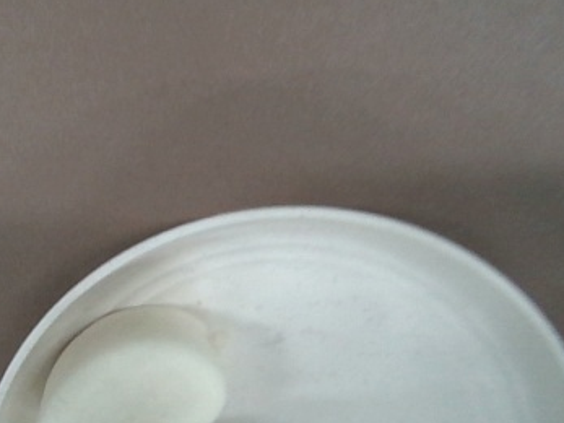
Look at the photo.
Prompt: Where along the depth axis is the plate at (402, 375), counting from the camera?
Response: Approx. 21.3 cm.

Prompt: Next, the distance between the plate at (402, 375) and the pale bun at (129, 404).
Response: Approx. 9.2 cm.

Prompt: how far the spot at pixel (343, 13) from the spot at pixel (441, 300)
Response: Approx. 9.4 cm.

Prompt: Need depth of the spot at pixel (441, 300) from the camera.
Response: Approx. 20.8 cm.

